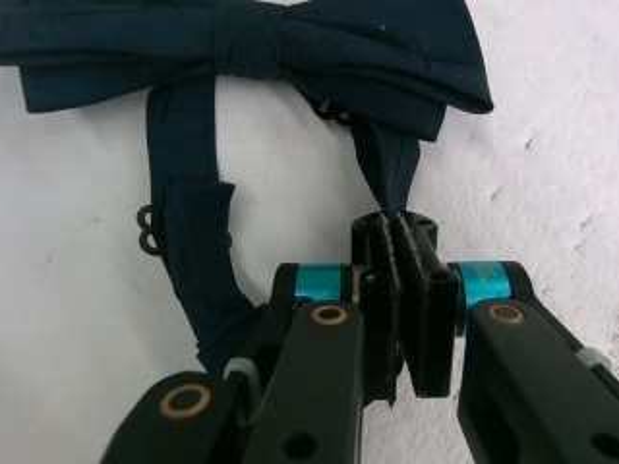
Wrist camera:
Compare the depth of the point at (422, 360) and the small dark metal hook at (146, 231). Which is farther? the small dark metal hook at (146, 231)
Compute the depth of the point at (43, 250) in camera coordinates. 11.4cm
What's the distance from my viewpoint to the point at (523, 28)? 12.5cm
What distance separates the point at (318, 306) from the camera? 7.3cm
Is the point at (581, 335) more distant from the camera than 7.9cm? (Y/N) Y
